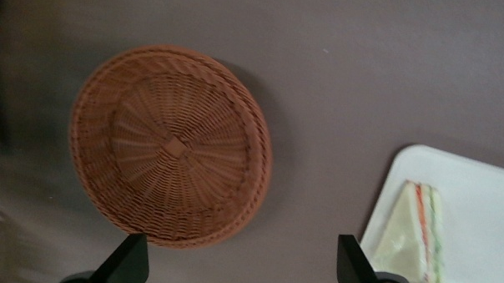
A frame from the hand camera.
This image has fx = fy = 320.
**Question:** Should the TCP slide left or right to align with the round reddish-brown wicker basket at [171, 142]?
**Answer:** Horizontally, the round reddish-brown wicker basket at [171, 142] is offset from the gripper to the left.

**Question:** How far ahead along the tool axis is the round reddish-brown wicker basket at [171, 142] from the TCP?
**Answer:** Along the tool axis, the round reddish-brown wicker basket at [171, 142] sits beyond the tool tip by 32 centimetres.

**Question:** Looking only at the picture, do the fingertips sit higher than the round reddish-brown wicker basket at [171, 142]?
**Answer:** No.

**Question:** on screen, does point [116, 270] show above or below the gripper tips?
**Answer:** Point [116, 270] appears below the gripper tips in the shot.

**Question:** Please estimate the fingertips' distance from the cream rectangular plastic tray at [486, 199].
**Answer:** The gap between the jaw tips and the cream rectangular plastic tray at [486, 199] is about 44 centimetres.

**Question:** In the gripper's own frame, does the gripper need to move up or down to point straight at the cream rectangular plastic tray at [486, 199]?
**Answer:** For pointing at the cream rectangular plastic tray at [486, 199], the required vertical shift in the gripper frame is down.

